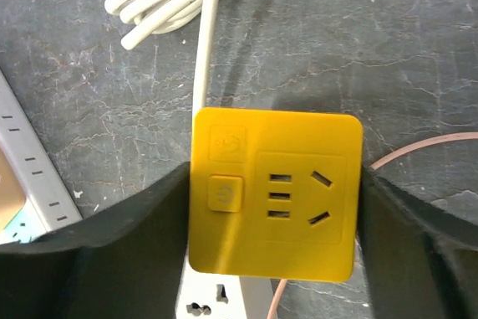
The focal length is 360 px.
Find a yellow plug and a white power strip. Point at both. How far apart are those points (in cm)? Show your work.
Yellow plug: at (275, 159), depth ≈ 11.7 cm
White power strip: at (48, 212), depth ≈ 26.2 cm
Difference across the image ≈ 17.4 cm
Depth difference = 26.2 - 11.7 = 14.5 cm
Distance = √(difference across the image² + depth difference²) = √(17.4² + 14.5²) = 22.6 cm
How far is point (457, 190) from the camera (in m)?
0.167
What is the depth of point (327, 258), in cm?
11.8
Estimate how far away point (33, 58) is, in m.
0.292
